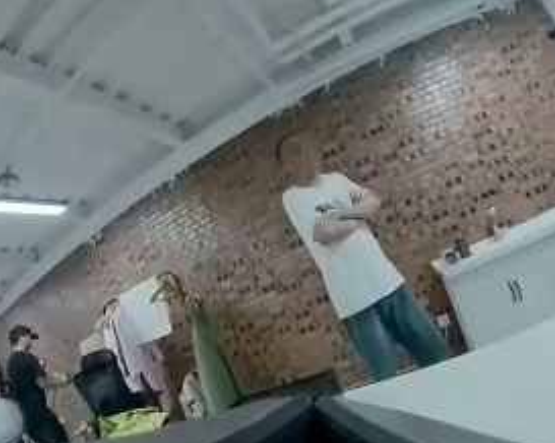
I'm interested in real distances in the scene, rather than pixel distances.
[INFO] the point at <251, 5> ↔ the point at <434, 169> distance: 1.7m
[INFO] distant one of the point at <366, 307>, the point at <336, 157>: the point at <336, 157>
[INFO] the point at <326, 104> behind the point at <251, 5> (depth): 0.4m
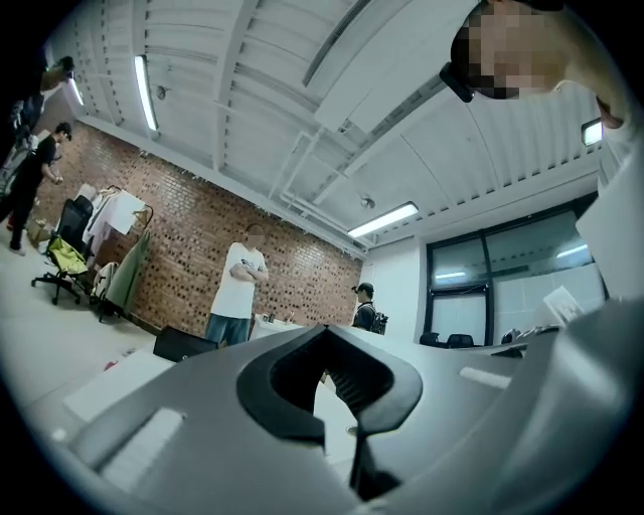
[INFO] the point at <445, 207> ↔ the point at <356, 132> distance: 1.7m
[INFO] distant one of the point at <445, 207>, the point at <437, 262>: the point at <437, 262>
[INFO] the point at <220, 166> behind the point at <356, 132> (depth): 0.7m
